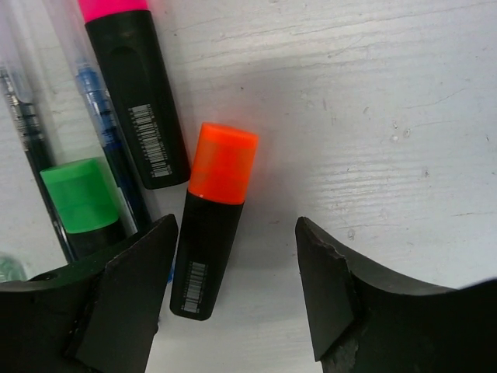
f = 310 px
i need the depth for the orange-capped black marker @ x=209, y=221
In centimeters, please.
14.2 cm
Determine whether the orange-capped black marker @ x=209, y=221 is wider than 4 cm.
no
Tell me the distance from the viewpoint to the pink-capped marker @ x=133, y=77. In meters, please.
0.124 m
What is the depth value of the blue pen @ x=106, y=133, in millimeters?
139 mm
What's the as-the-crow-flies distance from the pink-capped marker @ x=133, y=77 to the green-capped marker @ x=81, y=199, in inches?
2.4 in
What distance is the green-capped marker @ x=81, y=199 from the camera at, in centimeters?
14.0 cm
